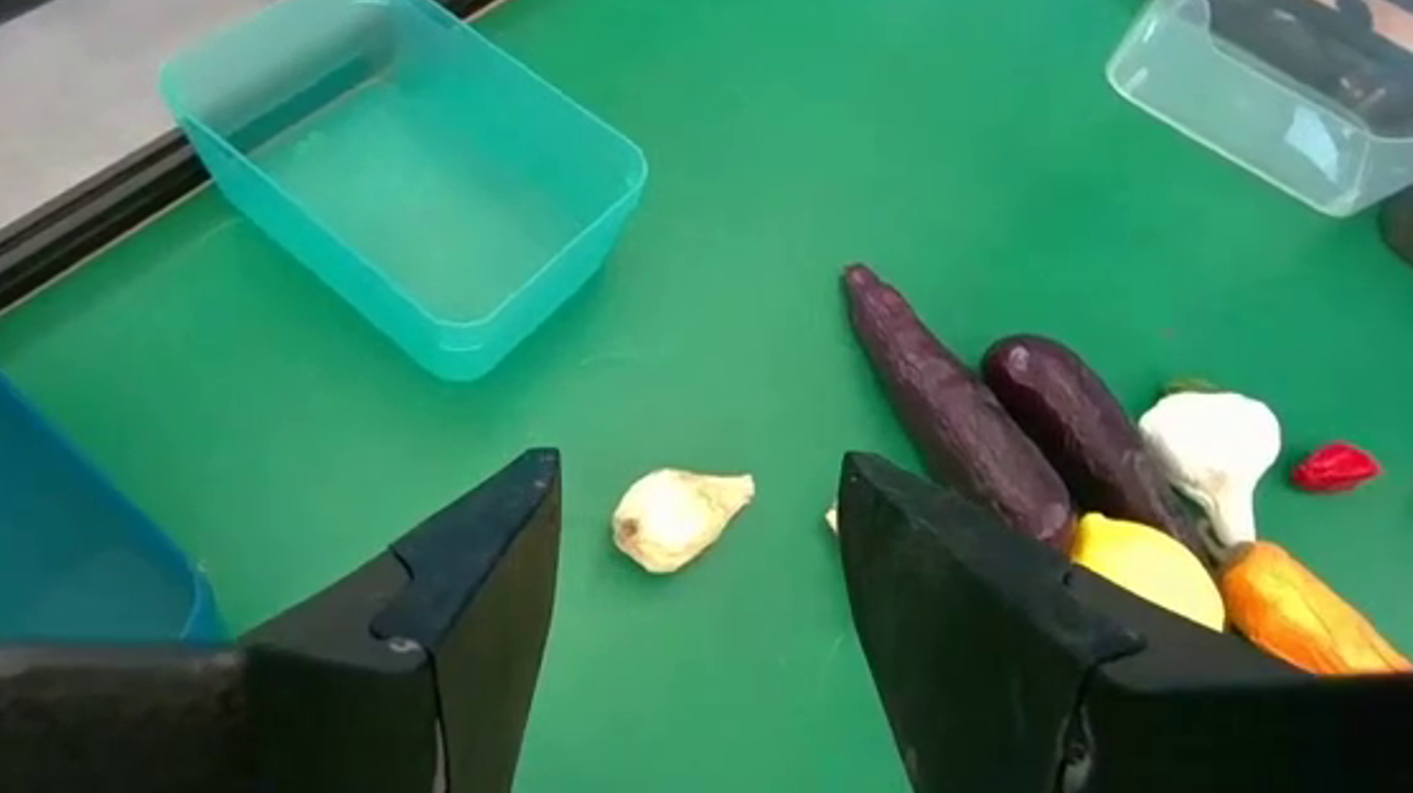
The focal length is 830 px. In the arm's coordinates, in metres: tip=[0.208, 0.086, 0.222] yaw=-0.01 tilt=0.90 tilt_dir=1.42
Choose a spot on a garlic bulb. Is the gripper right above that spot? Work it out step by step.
Garlic bulb: at (677, 514)
Going straight down, the gripper lands at: (533, 712)
Offset right in the image ≈ 0.049 m
Offset up in the image ≈ 0.067 m
Image right, in the arm's axes = (cos(yaw), sin(yaw)) = (cos(-0.01), sin(-0.01)) = (1.000, -0.010)
Image up, in the arm's axes = (-sin(yaw), cos(yaw)) = (0.010, 1.000)
Move = offset right * image right + offset up * image up = 0.049 * (1.000, -0.010) + 0.067 * (0.010, 1.000) = (0.050, 0.067) m
Goal = tip + move = (0.208, 0.086) + (0.050, 0.067) = (0.258, 0.153) m
Length of the move = sqrt(0.050^2 + 0.067^2) = 0.084 m
Lined up (within 0.02 m)? 0.084 >= 0.02, so no
